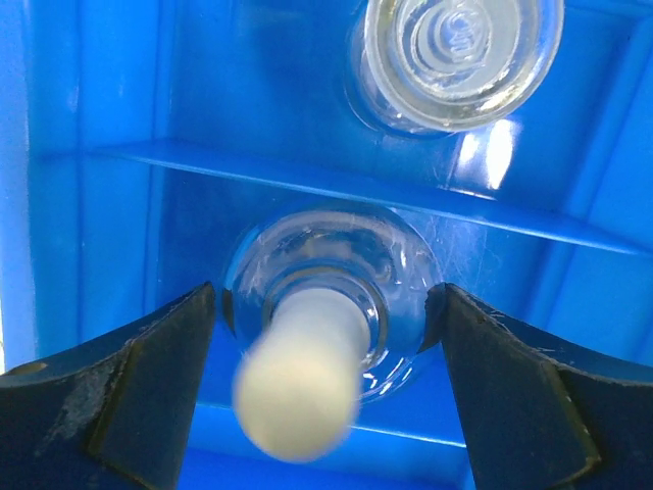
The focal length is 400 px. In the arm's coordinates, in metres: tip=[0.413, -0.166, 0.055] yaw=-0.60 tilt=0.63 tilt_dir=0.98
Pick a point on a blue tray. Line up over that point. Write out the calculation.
Blue tray: pixel (164, 123)
Where the gripper would land: (325, 295)
Offset right in the image ~ -0.067 m
Offset up in the image ~ 0.064 m
Image right, in the arm's axes = (cos(yaw), sin(yaw)) = (cos(-0.60), sin(-0.60)) = (0.825, -0.565)
Image up, in the arm's axes = (-sin(yaw), cos(yaw)) = (0.565, 0.825)
Move = offset right * image right + offset up * image up = -0.067 * (0.825, -0.565) + 0.064 * (0.565, 0.825) = (-0.019, 0.091) m
Goal = tip + move = (0.413, -0.166) + (-0.019, 0.091) = (0.394, -0.075) m
Distance to move = sqrt((-0.019)**2 + 0.091**2) = 0.093 m
Lined up to begin with (within 0.02 m)? 0.093 >= 0.02, so no
